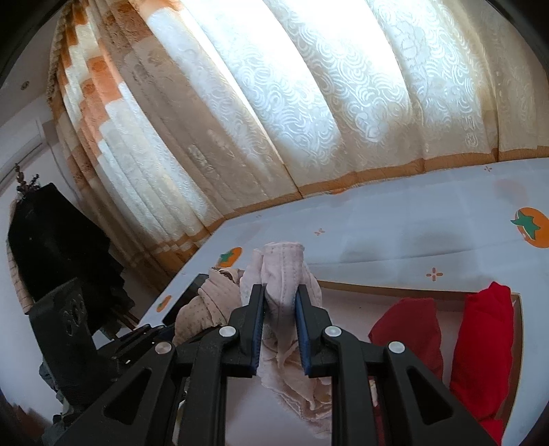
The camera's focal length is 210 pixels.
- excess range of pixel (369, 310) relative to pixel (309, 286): 73 mm
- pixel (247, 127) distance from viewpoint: 413 mm
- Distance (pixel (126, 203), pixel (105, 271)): 399 mm
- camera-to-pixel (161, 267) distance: 1335 mm
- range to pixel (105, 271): 869 mm
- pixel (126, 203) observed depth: 948 mm
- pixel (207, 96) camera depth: 372 mm
